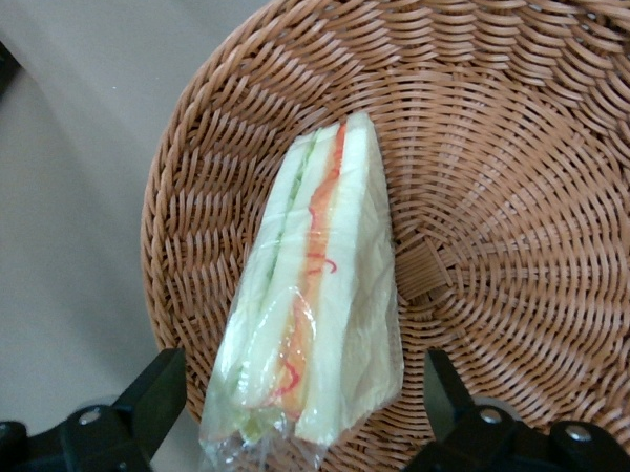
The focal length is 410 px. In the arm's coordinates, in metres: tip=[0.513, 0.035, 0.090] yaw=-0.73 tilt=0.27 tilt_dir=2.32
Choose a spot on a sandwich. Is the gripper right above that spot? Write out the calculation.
Sandwich: at (315, 304)
Going straight down, the gripper lands at: (308, 356)
Gap right in the image ≈ 0.007 m
Gap up in the image ≈ 0.027 m
Image right, in the arm's axes = (cos(yaw), sin(yaw)) = (cos(-0.73), sin(-0.73)) = (0.745, -0.667)
Image up, in the arm's axes = (-sin(yaw), cos(yaw)) = (0.667, 0.745)
Move = gap right * image right + gap up * image up = 0.007 * (0.745, -0.667) + 0.027 * (0.667, 0.745) = (0.023, 0.015) m
New position = tip + move = (0.513, 0.035) + (0.023, 0.015) = (0.536, 0.050) m
Distance to move = sqrt(0.023^2 + 0.015^2) = 0.027 m
Lined up (within 0.02 m)? 0.027 >= 0.02, so no
